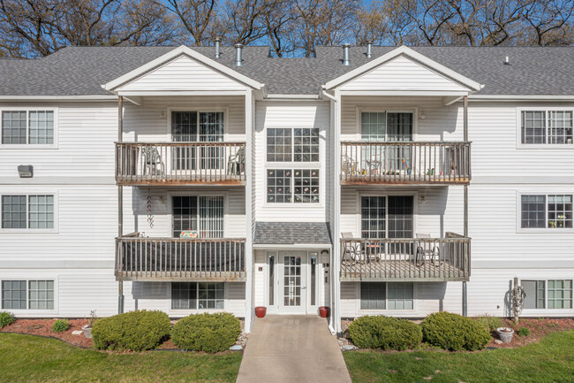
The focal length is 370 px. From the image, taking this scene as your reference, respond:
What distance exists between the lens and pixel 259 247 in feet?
39.4

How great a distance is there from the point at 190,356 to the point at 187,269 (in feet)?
8.38

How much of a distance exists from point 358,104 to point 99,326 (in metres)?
10.5

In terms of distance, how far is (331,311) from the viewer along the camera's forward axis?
1195 cm

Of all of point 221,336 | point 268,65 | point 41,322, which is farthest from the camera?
point 268,65

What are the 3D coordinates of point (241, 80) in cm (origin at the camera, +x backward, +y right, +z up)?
(-1154, -142, 347)

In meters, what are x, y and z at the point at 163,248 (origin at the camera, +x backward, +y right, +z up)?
(-11.72, -3.90, -1.79)

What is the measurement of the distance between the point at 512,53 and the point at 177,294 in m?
17.1

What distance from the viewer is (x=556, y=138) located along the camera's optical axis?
1271cm

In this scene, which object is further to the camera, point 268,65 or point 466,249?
point 268,65

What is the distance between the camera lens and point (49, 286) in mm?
12766

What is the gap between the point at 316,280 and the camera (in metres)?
13.0

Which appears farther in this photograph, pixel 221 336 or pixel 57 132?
pixel 57 132

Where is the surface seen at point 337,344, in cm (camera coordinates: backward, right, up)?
(-1069, 146, -441)

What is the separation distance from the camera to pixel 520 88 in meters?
12.9

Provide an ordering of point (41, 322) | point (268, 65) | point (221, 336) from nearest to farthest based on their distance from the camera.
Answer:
1. point (221, 336)
2. point (41, 322)
3. point (268, 65)

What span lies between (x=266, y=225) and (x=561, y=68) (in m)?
13.1

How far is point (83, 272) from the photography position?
12.8 m

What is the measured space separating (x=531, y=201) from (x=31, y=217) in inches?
677

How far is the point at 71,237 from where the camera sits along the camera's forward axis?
41.8 ft

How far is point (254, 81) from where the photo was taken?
1156cm

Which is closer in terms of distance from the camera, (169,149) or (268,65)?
(169,149)

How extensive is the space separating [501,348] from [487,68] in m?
10.4
